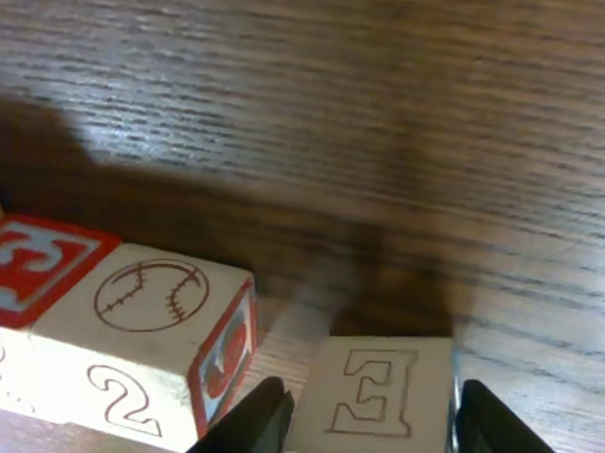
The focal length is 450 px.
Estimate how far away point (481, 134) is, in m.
0.074
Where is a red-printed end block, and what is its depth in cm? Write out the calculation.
Pixel: (221, 363)
Opposite edges: (193, 416), (255, 300)
Apparent size = sqrt((255 - 193)**2 + (416 - 300)**2) = 132 px
Actual size ~ 2.8 cm
Distance = focal length * actual size / apparent size = 450 * 2.8 / 132 = 9.5 cm
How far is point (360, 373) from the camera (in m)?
0.091
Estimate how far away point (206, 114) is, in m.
0.081
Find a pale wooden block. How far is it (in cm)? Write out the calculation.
Pixel: (369, 437)
Opposite edges: (295, 412), (452, 412)
Apparent size = 452 - 295 = 157 px
Actual size ~ 2.9 cm
Distance = focal length * actual size / apparent size = 450 * 2.9 / 157 = 8.3 cm
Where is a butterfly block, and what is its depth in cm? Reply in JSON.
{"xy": [2, 277], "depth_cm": 8.8}
